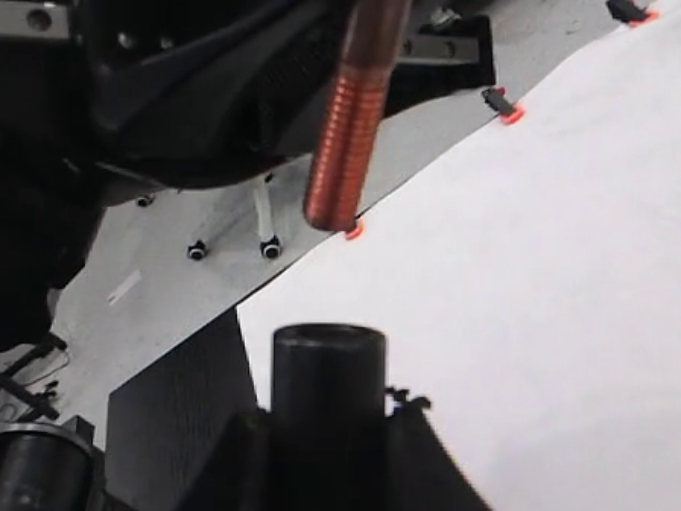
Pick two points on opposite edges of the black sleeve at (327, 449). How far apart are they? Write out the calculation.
True span ≈ 1.6 cm
Opposite edges: (270, 447), (384, 451)
Span in pixels = √((384 - 270)² + (451 - 447)²) = 114 px
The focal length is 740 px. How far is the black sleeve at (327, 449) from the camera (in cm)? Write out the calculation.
Depth = focal length · true span / span in pixels = 740 · 1.6 / 114 = 10.4 cm
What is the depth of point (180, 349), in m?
0.694
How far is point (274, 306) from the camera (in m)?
0.647
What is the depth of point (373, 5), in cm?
11.1
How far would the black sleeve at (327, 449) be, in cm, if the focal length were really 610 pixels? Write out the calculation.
Depth = focal length · true span / span in pixels = 610 · 1.6 / 114 = 8.6 cm
